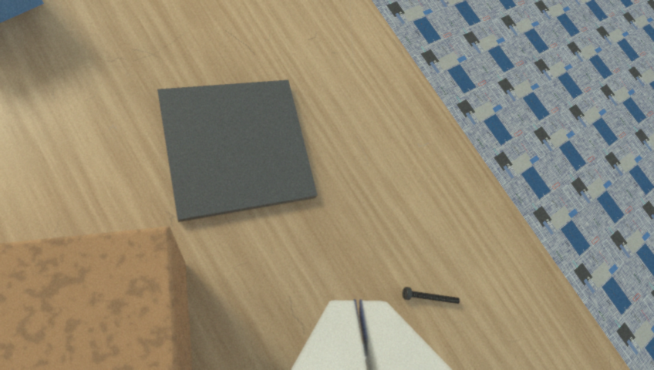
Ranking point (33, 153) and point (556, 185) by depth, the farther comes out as point (556, 185).
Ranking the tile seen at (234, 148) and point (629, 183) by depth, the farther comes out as point (629, 183).
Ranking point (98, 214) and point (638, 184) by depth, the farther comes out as point (638, 184).
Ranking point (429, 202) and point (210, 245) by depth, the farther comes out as point (429, 202).
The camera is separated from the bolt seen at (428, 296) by 17.9 cm.
